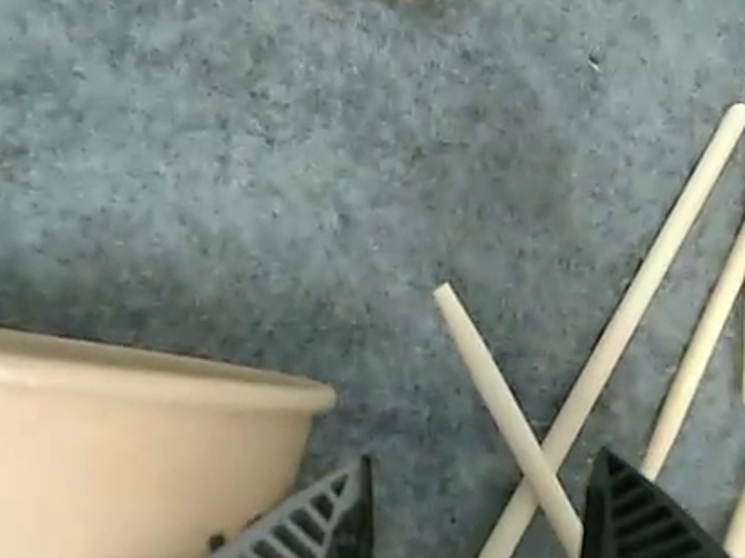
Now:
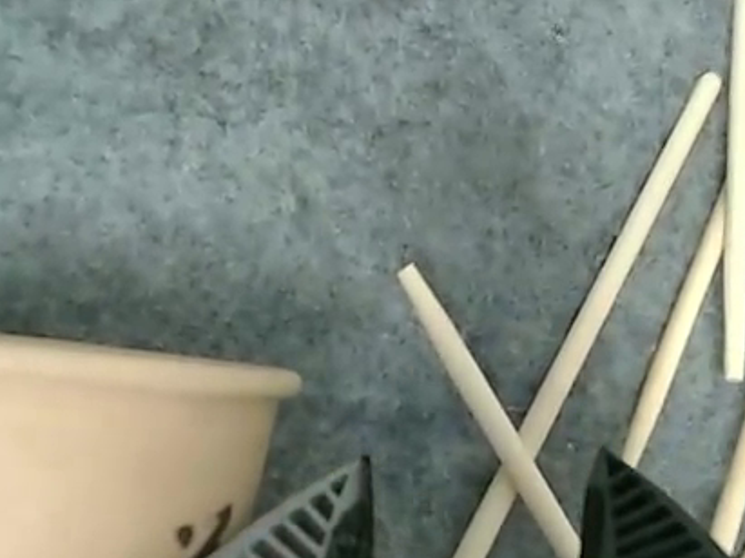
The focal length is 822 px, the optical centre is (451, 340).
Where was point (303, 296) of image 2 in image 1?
[341, 309]
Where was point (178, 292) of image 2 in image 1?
[223, 302]
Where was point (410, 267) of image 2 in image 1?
[444, 284]
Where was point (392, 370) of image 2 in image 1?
[423, 382]
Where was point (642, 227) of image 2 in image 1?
[668, 251]
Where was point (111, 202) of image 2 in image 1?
[163, 214]
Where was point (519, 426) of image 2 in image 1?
[542, 440]
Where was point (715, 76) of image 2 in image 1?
[744, 107]
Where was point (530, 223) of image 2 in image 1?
[560, 245]
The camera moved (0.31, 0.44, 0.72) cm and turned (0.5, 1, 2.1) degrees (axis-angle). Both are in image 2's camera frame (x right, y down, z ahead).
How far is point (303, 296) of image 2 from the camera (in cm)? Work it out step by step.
In image 1: (341, 309)
Lens distortion: small
Corrected for the turn = (341, 309) rotated by (-0.5, -1, -2.1) degrees = (325, 320)
Disparity in y = 320 - 296 = 24 px
Pixels from centre = 320 - 340 = -20 px
Depth = (focal length * move down - pixels from centre * move ahead) / disparity = (822 * 0.44 - (-20) * 0.72) / 24 = (361.68 - (-14.4)) / 24 = 376.08 / 24 = 15.7 cm
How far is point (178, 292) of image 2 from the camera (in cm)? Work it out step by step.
In image 1: (223, 302)
Lens distortion: small
Corrected for the turn = (223, 302) rotated by (-0.5, -1, -2.1) degrees = (206, 318)
Disparity in x = 206 - 178 = 28 px
Pixels from centre = 206 - 451 = -245 px
Depth = (focal length * move right - pixels from centre * move ahead) / disparity = (822 * 0.31 - (-245) * 0.72) / 28 = (254.82 - (-176.4)) / 28 = 431.22 / 28 = 15.4 cm
